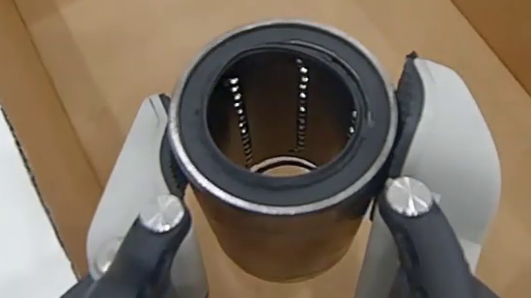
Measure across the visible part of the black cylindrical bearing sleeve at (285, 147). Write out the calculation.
Actual size ≈ 5.1 cm
Edges: (197, 195), (393, 91)
Apparent size = √((393 − 197)² + (195 − 91)²) = 222 px
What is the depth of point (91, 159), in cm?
21.5
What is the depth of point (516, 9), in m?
0.21
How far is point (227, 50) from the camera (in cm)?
11.6
